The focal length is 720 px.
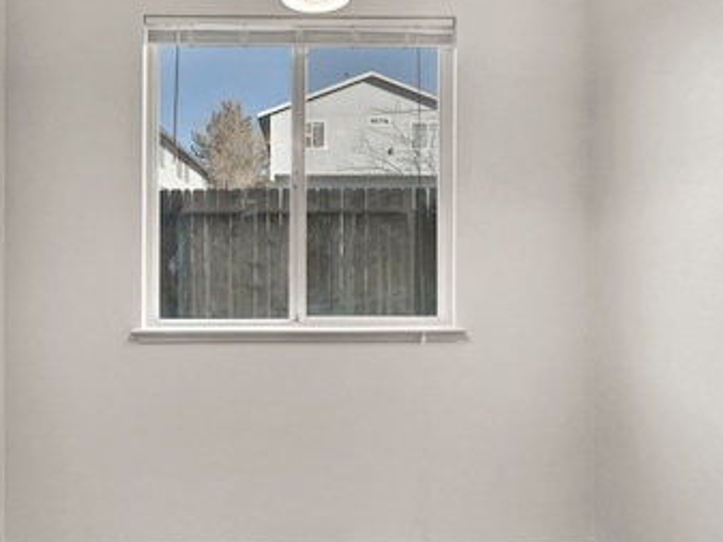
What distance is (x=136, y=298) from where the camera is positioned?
2822 millimetres

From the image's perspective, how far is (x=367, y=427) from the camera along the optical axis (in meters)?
2.93

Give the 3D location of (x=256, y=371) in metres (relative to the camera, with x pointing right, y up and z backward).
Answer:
(-0.43, -0.40, -2.89)

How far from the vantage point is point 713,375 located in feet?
7.21

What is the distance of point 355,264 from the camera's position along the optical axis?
303 centimetres

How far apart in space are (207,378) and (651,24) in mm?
2063

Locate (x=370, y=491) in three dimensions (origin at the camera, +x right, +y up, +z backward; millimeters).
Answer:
(27, -886, -2930)

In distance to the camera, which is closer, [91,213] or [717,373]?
[717,373]

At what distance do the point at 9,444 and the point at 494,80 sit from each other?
95.9 inches

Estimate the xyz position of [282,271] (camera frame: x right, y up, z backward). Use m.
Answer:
(-0.34, 0.00, -3.00)

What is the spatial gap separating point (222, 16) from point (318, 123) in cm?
58

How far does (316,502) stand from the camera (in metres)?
2.91

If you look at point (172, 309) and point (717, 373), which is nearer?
point (717, 373)

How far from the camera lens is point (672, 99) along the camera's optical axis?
7.76ft

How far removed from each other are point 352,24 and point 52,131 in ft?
4.22

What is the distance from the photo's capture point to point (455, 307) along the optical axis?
297cm

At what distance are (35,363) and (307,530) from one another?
1280mm

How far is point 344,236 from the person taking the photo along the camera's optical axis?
302 centimetres

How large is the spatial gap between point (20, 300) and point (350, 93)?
159cm

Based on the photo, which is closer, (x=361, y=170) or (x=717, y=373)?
(x=717, y=373)

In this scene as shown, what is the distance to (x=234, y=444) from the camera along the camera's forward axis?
9.43ft
